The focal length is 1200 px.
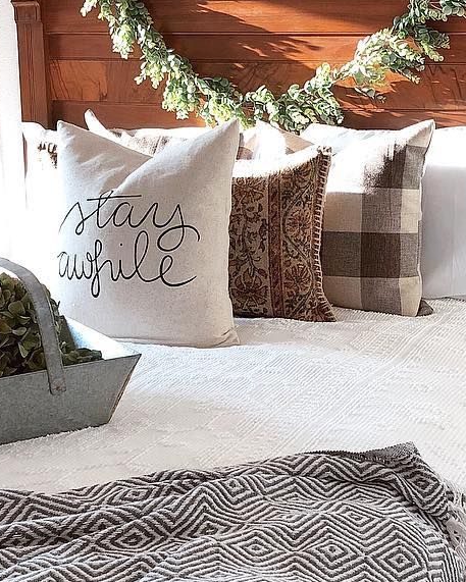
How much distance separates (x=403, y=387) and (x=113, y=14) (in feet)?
4.79

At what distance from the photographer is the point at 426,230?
2534 mm

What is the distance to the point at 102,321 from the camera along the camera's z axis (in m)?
2.27

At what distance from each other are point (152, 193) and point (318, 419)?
0.67 meters

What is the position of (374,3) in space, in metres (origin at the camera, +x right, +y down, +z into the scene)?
(0.33, -0.67, 2.75)

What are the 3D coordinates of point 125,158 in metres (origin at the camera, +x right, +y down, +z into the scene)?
(-0.21, -0.26, 2.40)

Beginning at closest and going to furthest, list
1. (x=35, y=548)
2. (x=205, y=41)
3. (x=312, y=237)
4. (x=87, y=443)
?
1. (x=35, y=548)
2. (x=87, y=443)
3. (x=312, y=237)
4. (x=205, y=41)

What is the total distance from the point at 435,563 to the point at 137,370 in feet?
2.68

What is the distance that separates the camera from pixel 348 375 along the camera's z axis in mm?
2008

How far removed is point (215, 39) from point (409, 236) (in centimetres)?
83

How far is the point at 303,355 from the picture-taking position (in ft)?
6.97

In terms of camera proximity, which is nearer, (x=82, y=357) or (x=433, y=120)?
(x=82, y=357)

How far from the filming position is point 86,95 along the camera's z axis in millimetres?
3144

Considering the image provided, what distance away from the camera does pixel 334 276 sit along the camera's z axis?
2.47 m

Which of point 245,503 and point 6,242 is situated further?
point 6,242

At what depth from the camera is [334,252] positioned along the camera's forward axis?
97.0 inches

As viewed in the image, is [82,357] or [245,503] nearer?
[245,503]

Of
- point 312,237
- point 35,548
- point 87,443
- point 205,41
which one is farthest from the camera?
point 205,41

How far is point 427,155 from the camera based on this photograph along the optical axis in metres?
2.56

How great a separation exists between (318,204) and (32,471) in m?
1.00

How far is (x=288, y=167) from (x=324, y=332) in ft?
1.16

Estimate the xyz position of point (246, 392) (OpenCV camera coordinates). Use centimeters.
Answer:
(2, 16, 191)

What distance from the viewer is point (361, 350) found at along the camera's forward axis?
2.17 metres
